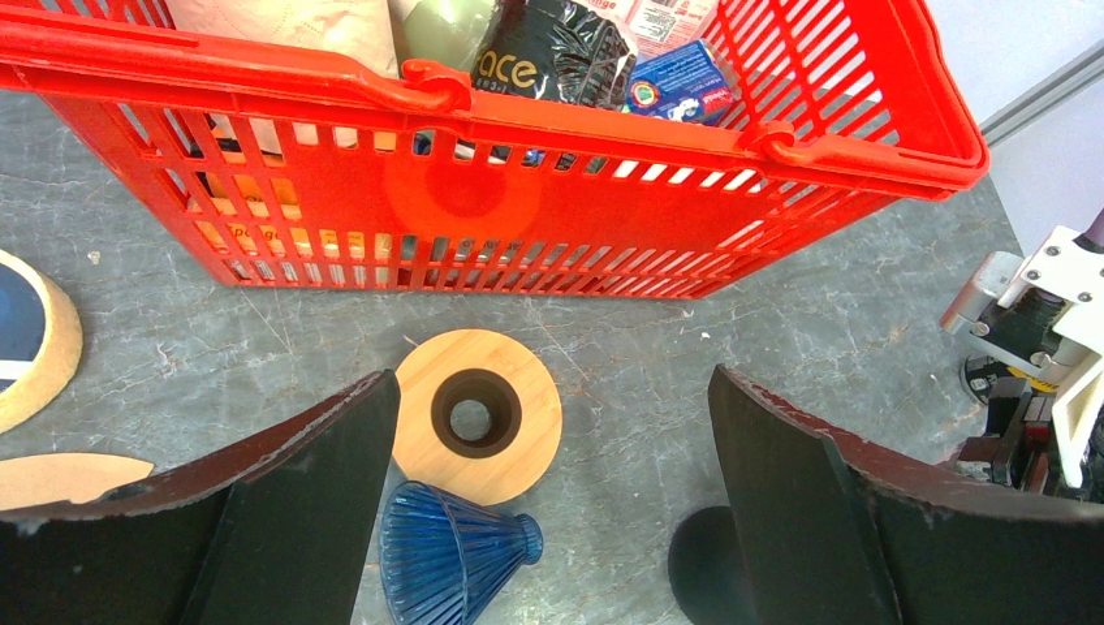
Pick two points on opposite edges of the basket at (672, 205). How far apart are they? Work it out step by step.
Actual span ≈ 42.2 cm
Edge pixels: (91, 149), (986, 149)
Span in pixels = 986 - 91 = 895 px
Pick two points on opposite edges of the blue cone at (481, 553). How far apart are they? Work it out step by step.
Actual span ≈ 9.7 cm
Edge pixels: (380, 553), (540, 553)
Span in pixels = 540 - 380 = 160 px
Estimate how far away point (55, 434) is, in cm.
31.8
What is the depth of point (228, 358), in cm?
36.3
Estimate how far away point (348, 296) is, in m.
0.404
